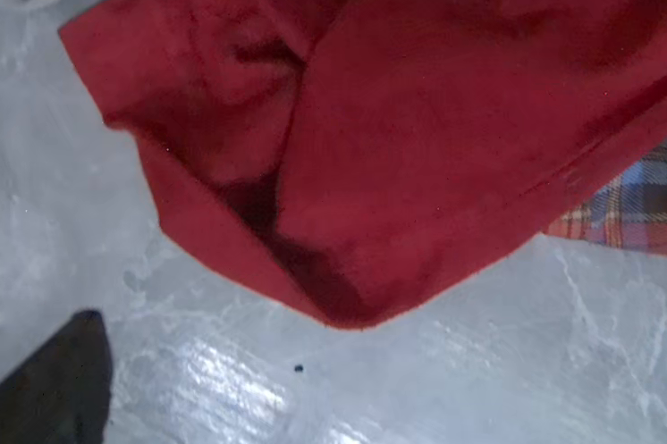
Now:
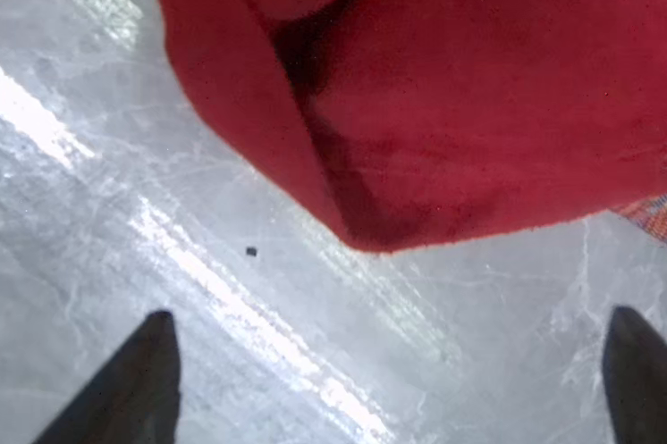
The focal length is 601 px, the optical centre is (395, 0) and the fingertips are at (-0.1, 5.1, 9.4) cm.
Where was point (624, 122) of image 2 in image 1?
[516, 161]
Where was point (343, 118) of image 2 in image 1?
[307, 236]
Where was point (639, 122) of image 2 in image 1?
[534, 157]
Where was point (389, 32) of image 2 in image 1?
[303, 163]
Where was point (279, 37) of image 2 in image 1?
[241, 196]
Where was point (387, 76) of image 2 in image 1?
[313, 193]
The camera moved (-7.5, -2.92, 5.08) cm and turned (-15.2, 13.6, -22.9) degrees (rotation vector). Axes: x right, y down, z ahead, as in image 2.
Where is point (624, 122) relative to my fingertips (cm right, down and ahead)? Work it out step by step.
In image 1: (516, 161)
Lens distortion: small
With the camera's turn undone = (516, 161) rotated by (15.2, -13.6, 22.9) degrees = (335, 5)
Parallax in x = 335 - 624 = -289 px
Pixels from centre = 335 - 395 = -60 px
Depth = (focal length * move right - pixels from centre * move ahead) / parallax = (601 * (-7.5) - (-60) * 5.08) / (-289) = (-4507.5 - (-304.8)) / (-289) = -4202.7 / (-289) = 14.5 cm
Right of the camera = (x - centre x) * depth / focal length = (624 - 395) * 14.5 / 601 = 5.5 cm
Down from the camera = (y - centre y) * depth / focal length = (122 - 0) * 14.5 / 601 = 2.9 cm
From the fingertips = (right, down, depth) - fingertips = (5.5, 2.9, 14.5) - (-0.1, 5.1, 9.4) = (5.6, -2.2, 5.1) cm
Between the fingers? no
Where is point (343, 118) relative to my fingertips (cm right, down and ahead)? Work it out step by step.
In image 1: (307, 236)
Lens distortion: small
With the camera's turn undone = (307, 236) rotated by (15.2, -13.6, 22.9) degrees = (108, -1)
Parallax in x = 108 - 343 = -235 px
Pixels from centre = 108 - 395 = -287 px
Depth = (focal length * move right - pixels from centre * move ahead) / parallax = (601 * (-7.5) - (-287) * 5.08) / (-235) = (-4507.5 - (-1457.96)) / (-235) = -3049.54 / (-235) = 13.0 cm
Right of the camera ~ -1.1 cm
Down from the camera ~ 2.4 cm
From the fingertips = (right, down, depth) - fingertips = (-1.1, 2.4, 13.0) - (-0.1, 5.1, 9.4) = (-1.0, -2.7, 3.6) cm
Between the fingers? no
